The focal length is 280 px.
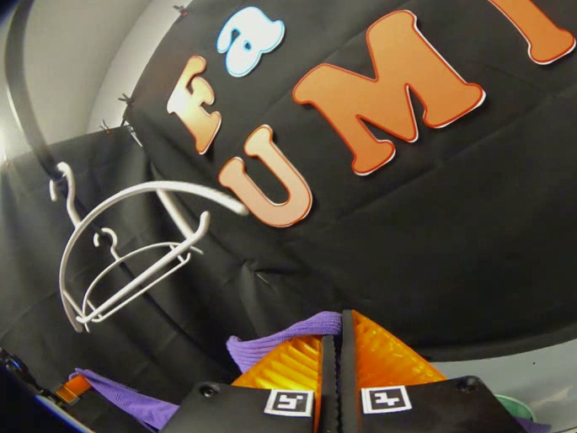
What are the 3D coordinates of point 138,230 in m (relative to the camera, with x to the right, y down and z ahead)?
(-0.590, 0.070, 0.936)

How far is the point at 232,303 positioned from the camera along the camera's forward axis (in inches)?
37.25

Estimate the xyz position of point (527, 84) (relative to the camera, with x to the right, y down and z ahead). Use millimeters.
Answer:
(516, -329, 344)

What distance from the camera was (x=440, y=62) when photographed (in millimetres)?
437

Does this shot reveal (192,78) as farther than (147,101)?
No

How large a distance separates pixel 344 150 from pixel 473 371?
47.96 inches

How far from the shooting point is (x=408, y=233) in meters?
0.685

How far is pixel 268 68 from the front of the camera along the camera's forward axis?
27.17 inches

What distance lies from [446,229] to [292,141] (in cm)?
50.7

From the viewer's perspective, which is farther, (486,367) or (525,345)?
(486,367)

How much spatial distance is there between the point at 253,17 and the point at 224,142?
1.666 feet

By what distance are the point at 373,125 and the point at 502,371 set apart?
49.79 inches

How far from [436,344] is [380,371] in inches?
42.29

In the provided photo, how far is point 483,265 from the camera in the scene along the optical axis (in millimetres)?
605

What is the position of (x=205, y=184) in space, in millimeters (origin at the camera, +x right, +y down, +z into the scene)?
(-328, -137, 1011)

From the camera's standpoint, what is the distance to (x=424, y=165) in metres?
0.574

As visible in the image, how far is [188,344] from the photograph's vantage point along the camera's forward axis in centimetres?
77.2

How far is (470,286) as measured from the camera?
65.6cm

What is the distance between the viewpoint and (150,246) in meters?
0.895

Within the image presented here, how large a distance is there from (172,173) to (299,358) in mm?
1143

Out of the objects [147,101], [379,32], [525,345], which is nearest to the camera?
[379,32]

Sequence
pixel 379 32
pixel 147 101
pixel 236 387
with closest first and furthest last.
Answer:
pixel 236 387 → pixel 379 32 → pixel 147 101

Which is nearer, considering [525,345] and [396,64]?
[396,64]
